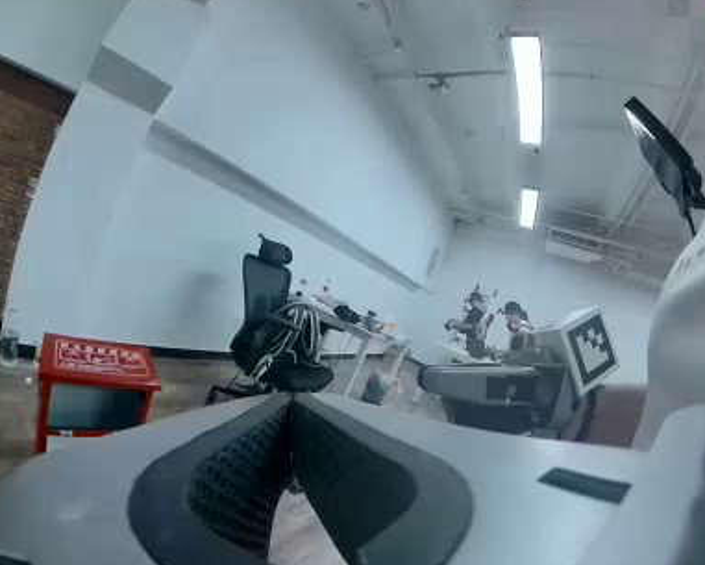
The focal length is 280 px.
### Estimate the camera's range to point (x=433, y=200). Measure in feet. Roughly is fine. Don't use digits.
Fifteen feet.

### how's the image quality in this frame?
It's a bit soft and hazy with a cool tint, and the wide lens bends the edges.

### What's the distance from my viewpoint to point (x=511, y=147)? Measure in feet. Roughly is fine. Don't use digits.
Eleven feet.

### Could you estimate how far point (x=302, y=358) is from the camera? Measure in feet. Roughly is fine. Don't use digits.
Six feet.

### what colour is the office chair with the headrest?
black

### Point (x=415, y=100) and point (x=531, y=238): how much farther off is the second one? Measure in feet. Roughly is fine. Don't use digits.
Eight feet.

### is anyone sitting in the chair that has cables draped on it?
no

